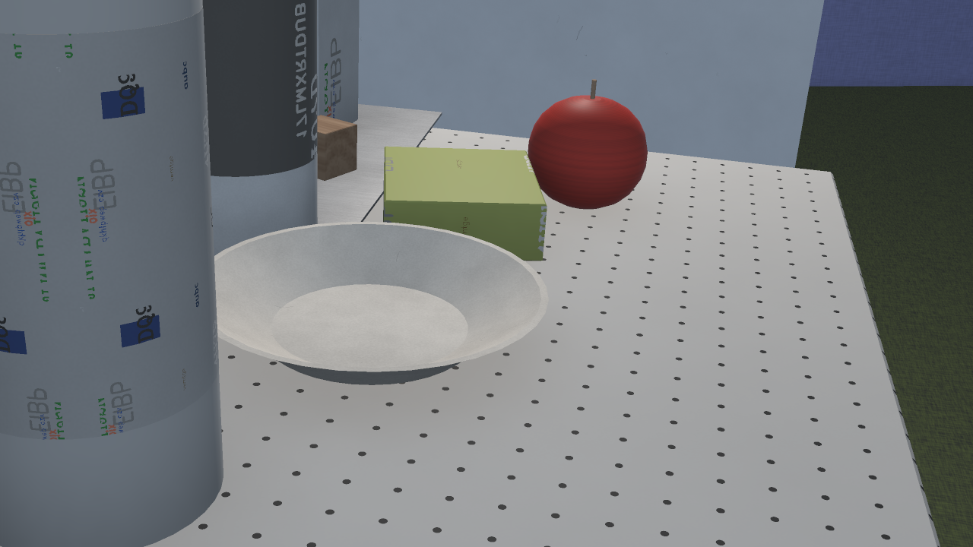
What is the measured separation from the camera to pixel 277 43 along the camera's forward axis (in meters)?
0.486

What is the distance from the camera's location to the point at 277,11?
481 millimetres

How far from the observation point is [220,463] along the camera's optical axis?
351 millimetres

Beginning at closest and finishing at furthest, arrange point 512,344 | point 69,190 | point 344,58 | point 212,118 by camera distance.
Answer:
point 69,190 → point 512,344 → point 212,118 → point 344,58

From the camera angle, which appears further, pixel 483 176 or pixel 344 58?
pixel 344 58

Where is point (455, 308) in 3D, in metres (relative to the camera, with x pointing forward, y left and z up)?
(0.472, 0.013, -0.015)

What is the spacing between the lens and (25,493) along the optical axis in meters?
0.311

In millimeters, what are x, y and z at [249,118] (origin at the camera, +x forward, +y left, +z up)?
(492, 104, 68)

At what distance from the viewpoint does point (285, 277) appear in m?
0.478

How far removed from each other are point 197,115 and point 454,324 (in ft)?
0.599

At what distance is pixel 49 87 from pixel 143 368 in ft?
0.266

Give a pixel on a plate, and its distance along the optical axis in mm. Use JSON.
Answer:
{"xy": [373, 299], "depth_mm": 476}

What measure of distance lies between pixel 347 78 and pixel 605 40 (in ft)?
1.229

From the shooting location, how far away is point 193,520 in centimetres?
33.8

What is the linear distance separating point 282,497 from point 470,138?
1.323ft

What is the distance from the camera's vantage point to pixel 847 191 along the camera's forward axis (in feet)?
10.543

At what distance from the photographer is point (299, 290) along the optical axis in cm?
47.7

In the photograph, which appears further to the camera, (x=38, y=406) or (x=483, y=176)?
(x=483, y=176)
